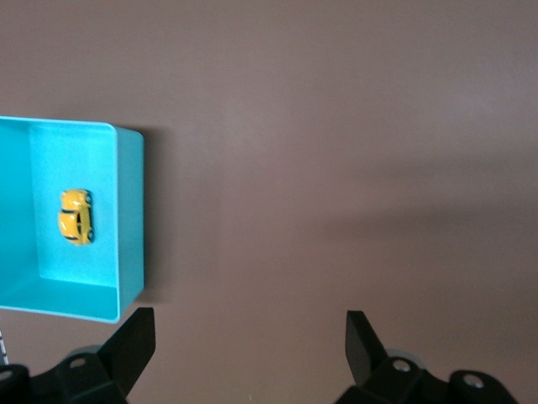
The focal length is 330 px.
Query: Would the yellow beetle car get closer to the centre if the camera's view shifted left?
Result: Yes.
Query: Should the camera pan right to bring the yellow beetle car to the centre of the shot?
Result: No.
